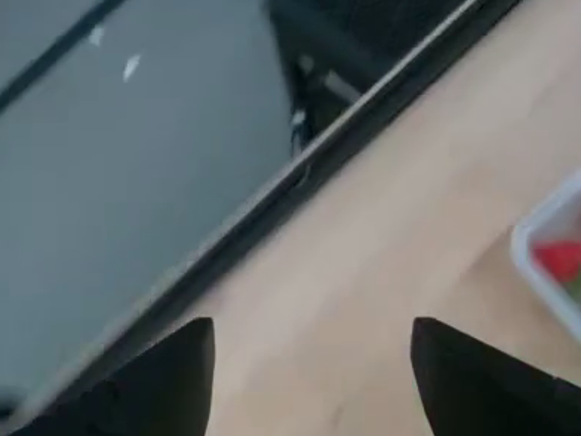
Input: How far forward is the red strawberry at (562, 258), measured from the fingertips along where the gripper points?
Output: 18.0 cm.
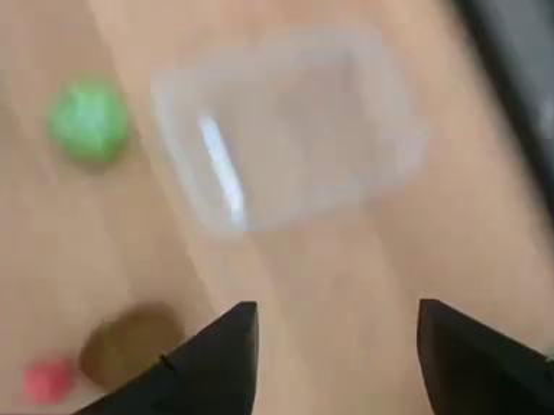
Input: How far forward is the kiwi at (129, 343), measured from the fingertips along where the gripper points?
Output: 14.6 cm.
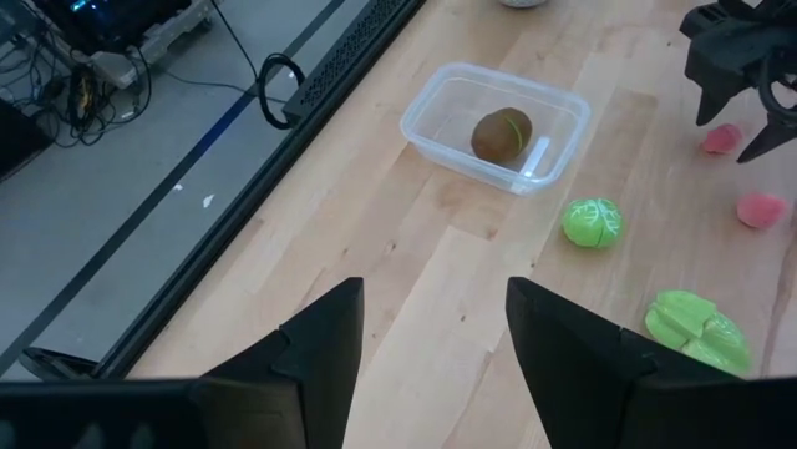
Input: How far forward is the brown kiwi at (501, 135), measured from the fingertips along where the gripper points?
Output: 31.6 cm.
